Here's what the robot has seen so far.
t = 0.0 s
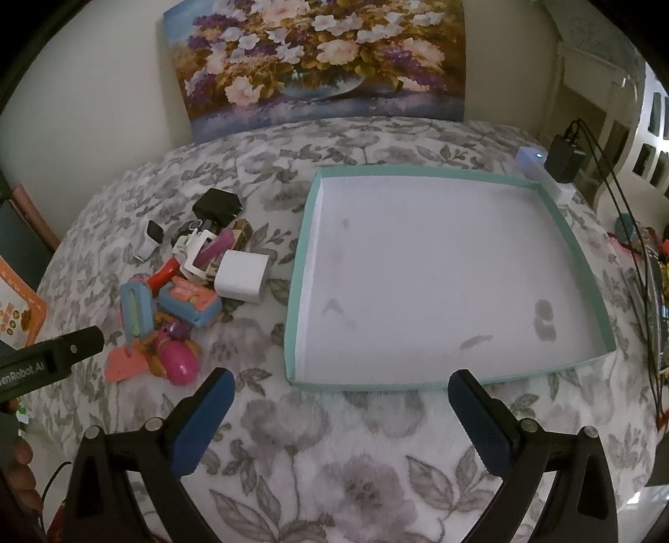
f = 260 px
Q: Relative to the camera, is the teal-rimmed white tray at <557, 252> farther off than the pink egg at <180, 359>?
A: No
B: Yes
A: B
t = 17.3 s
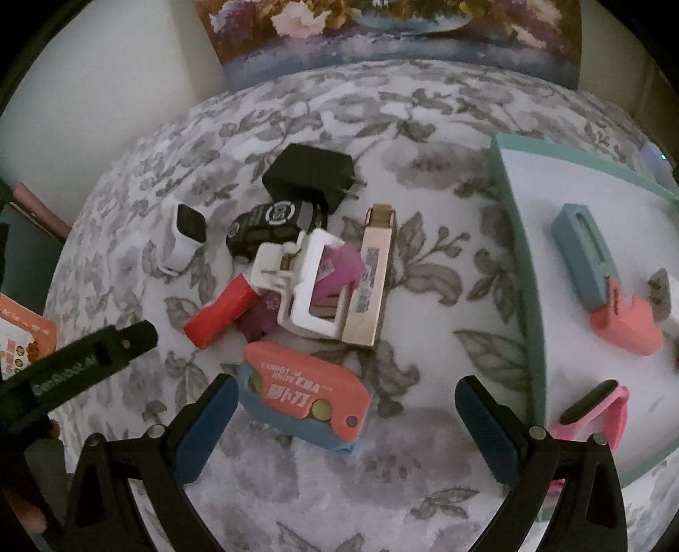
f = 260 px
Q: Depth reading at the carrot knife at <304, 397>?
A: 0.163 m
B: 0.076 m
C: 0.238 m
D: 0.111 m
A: D
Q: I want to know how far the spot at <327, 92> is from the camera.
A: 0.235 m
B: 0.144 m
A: A
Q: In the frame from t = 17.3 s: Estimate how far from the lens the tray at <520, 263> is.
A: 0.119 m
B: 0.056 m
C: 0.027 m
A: A
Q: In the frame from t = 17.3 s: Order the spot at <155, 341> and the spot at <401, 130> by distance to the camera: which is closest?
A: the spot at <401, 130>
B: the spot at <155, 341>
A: B
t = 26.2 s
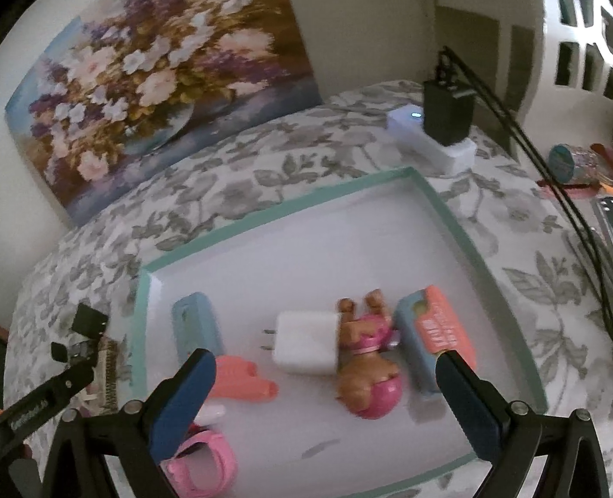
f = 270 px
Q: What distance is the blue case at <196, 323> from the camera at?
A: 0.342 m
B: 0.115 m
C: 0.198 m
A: C
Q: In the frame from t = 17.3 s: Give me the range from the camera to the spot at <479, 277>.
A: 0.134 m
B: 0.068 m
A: A
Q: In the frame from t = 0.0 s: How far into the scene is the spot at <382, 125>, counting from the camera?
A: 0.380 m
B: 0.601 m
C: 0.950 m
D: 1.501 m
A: A
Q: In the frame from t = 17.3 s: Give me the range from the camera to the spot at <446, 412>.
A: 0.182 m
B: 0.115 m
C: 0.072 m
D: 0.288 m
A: B
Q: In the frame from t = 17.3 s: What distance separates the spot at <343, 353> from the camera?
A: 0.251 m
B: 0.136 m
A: B
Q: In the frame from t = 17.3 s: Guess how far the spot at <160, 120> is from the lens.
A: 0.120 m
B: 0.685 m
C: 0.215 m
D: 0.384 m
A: D
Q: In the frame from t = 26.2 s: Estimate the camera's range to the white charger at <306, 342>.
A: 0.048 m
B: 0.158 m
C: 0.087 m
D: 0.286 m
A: B
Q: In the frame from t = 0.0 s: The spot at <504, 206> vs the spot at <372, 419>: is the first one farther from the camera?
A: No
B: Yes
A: B
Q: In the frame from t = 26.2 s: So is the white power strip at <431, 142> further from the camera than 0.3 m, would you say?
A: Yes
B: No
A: B
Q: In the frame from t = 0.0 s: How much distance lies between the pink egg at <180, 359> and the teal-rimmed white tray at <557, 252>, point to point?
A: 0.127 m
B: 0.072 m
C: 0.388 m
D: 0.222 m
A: C
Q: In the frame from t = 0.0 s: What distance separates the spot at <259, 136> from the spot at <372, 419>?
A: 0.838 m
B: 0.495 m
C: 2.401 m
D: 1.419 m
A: B
